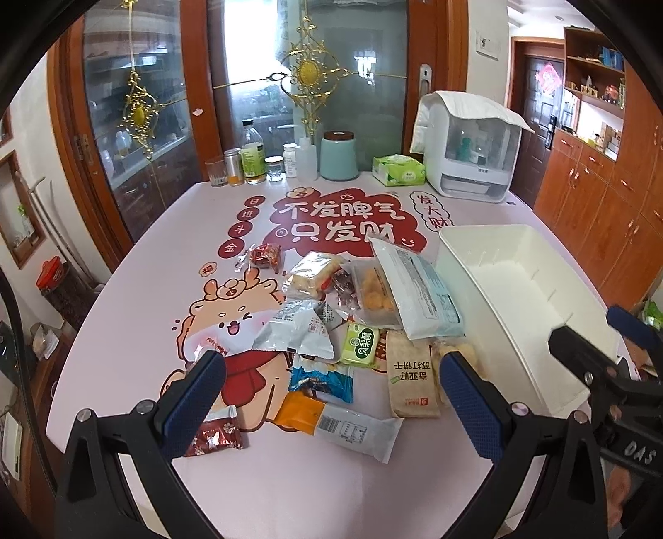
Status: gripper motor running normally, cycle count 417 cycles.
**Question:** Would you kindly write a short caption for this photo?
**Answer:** Packaged snacks wait beside a white bin on a cheerful printed tablecloth.

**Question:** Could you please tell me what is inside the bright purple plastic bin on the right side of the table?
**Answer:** The bin is actually white, and it looks empty.

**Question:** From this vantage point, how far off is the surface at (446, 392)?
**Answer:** 9.9 cm

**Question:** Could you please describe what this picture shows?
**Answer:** Black gripper jaws reach over a pale pink table with a cartoon print, where assorted packaged snacks lie beside a white plastic bin, with glass-paned doors and wooden cabinets behind.

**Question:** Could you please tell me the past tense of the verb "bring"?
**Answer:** It is "brought".

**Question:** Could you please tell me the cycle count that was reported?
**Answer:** 417 cycles

